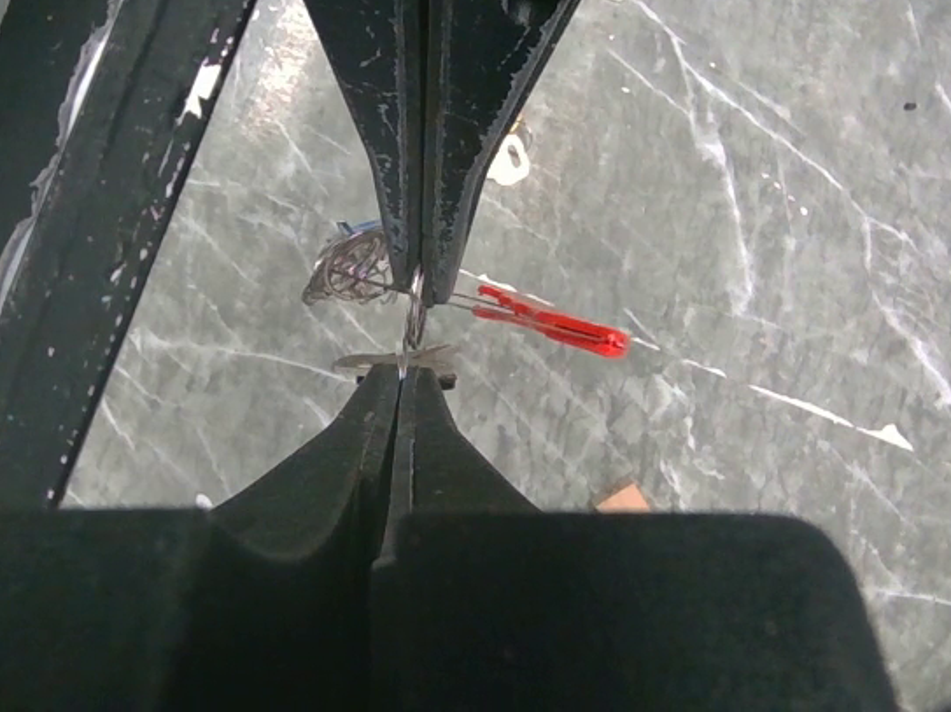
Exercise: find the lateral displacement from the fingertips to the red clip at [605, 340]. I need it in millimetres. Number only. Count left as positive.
-101
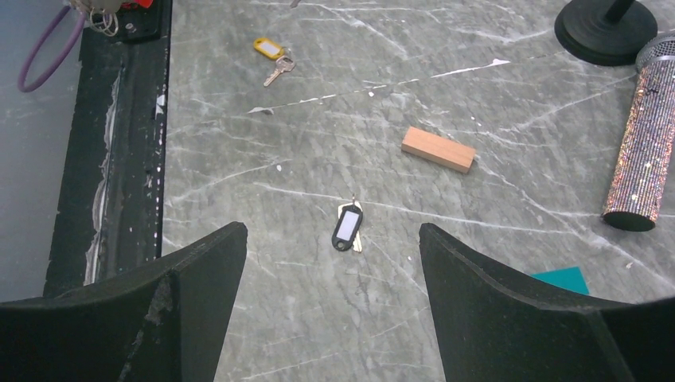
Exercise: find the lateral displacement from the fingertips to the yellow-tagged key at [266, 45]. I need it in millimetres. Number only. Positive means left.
99
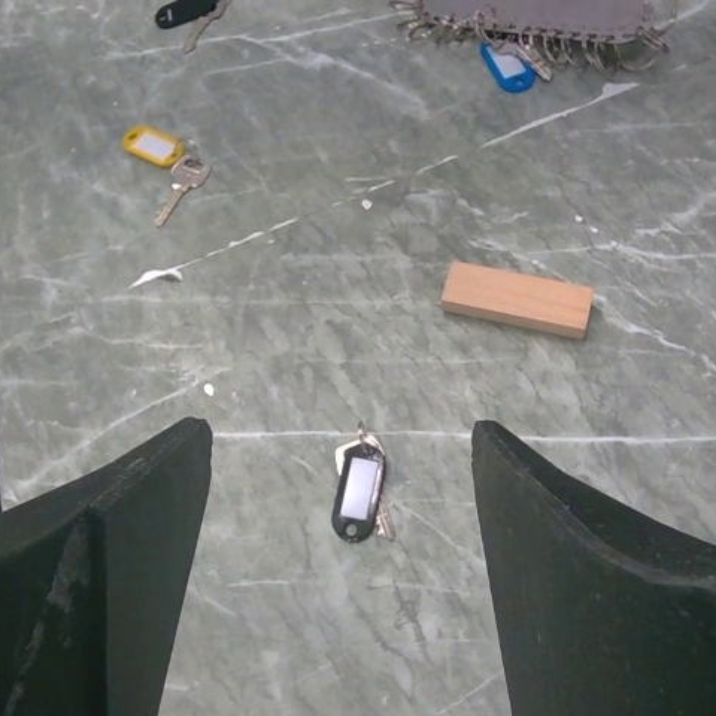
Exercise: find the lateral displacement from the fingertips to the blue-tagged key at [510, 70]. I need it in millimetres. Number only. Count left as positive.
-97
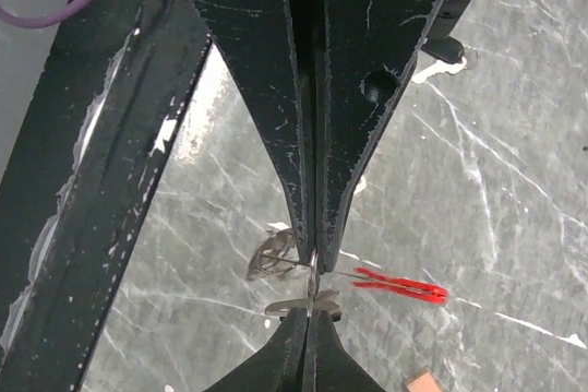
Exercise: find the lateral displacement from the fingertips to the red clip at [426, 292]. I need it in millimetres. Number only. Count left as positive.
-97
